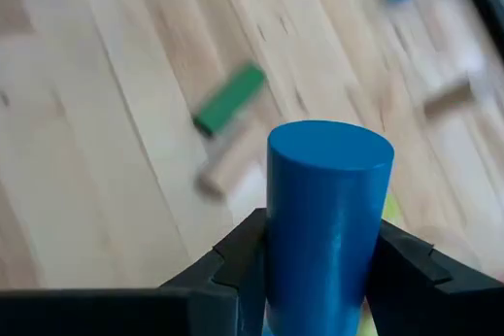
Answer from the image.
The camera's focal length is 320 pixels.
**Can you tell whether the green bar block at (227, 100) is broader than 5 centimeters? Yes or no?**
No.

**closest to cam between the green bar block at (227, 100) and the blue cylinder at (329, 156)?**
blue cylinder

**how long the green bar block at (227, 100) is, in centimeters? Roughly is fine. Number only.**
8

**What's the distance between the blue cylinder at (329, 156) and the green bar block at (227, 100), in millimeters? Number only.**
211

